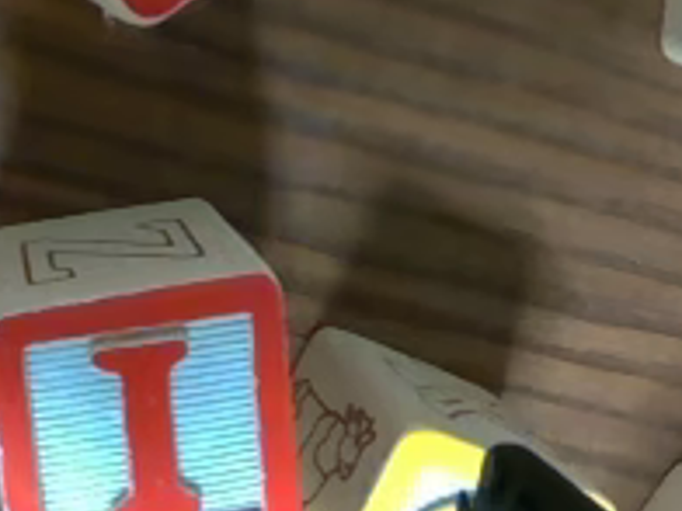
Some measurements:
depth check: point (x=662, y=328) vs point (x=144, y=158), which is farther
point (x=662, y=328)
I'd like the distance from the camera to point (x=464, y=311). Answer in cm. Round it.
16
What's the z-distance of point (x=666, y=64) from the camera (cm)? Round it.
16
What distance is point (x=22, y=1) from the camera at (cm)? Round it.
13
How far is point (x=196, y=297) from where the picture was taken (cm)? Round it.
11
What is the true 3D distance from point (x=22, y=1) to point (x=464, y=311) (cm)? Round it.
7
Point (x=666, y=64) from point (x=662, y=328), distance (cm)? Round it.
4
